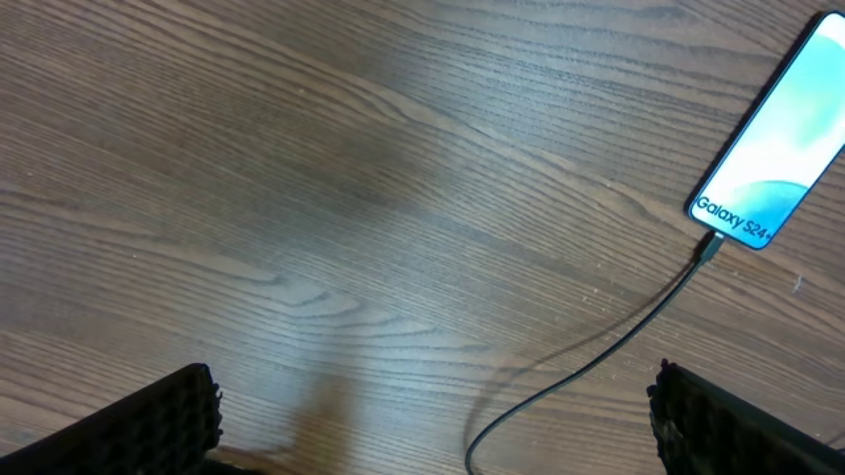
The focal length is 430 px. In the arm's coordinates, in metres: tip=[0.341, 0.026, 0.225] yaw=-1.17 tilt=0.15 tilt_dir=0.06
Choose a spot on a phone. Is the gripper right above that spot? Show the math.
Phone: at (779, 153)
Going straight down, the gripper lands at: (406, 186)
Error right in the image ≈ 0.272 m
Error up in the image ≈ 0.027 m
Image right, in the arm's axes = (cos(yaw), sin(yaw)) = (cos(-1.17), sin(-1.17)) = (0.390, -0.921)
Image up, in the arm's axes = (-sin(yaw), cos(yaw)) = (0.921, 0.390)
Move = error right × image right + error up × image up = 0.272 × (0.390, -0.921) + 0.027 × (0.921, 0.390) = (0.131, -0.240) m
Target = tip + move = (0.341, 0.026) + (0.131, -0.240) = (0.472, -0.214) m
Distance to move = √(0.131² + (-0.240)²) = 0.273 m
Lined up (within 0.02 m)? 0.273 ≥ 0.02, so no
